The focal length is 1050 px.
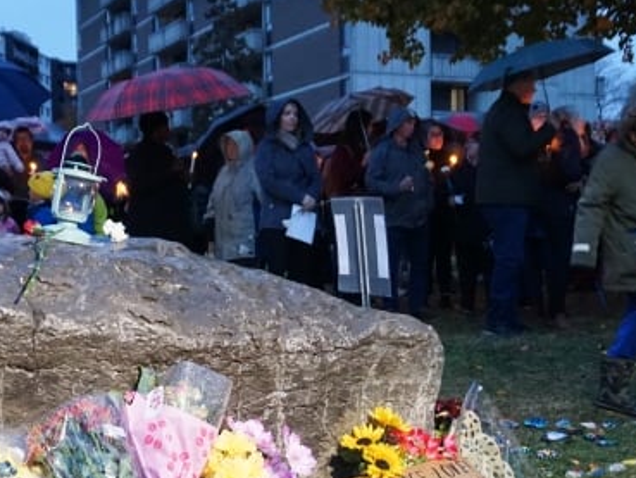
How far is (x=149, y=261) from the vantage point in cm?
406

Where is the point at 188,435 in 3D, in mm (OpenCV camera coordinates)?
(-433, 658, 3459)

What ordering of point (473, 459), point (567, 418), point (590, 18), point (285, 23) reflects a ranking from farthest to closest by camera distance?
1. point (285, 23)
2. point (590, 18)
3. point (567, 418)
4. point (473, 459)

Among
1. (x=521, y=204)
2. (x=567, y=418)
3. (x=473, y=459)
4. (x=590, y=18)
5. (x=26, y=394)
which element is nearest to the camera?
(x=26, y=394)

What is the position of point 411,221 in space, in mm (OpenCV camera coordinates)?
(872, -159, 9929)

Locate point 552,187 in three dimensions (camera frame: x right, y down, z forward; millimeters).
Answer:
(2223, -487, 10123)

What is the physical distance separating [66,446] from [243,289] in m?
1.08

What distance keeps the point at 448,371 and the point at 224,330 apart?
11.4ft

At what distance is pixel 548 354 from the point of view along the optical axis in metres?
7.80

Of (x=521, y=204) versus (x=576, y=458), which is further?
(x=521, y=204)

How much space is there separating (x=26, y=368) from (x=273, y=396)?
950 mm

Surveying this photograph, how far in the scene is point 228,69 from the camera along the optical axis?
4239cm

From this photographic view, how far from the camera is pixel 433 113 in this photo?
4034 cm

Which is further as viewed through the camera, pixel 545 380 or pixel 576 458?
pixel 545 380

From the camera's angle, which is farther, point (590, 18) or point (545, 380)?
point (590, 18)

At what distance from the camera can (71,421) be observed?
3.43 meters

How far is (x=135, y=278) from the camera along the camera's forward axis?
12.9 feet

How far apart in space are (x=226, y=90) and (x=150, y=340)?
824 cm

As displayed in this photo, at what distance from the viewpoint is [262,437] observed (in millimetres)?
3785

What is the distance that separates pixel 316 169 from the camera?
998 cm

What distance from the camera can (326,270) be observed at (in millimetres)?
12147

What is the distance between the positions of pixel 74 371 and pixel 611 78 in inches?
1786

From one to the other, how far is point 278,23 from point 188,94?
3553 cm
